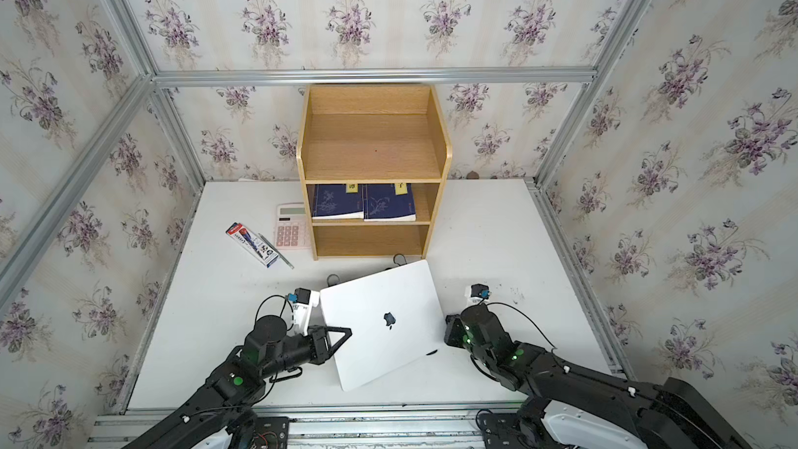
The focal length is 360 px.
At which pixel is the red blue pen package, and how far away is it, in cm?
(259, 250), 103.0 cm
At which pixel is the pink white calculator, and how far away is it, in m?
(291, 226), 1.081 m
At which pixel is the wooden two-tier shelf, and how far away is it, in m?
(373, 166), 0.802 m
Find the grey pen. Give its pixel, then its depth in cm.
(262, 237), 107.5 cm
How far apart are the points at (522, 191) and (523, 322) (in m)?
0.579
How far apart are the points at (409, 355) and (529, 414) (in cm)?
26.8
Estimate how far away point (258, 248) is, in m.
1.035
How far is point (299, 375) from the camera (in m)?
0.706
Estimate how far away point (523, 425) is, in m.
0.660
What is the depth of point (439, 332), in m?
0.863
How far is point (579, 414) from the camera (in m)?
0.591
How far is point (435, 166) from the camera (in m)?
0.815
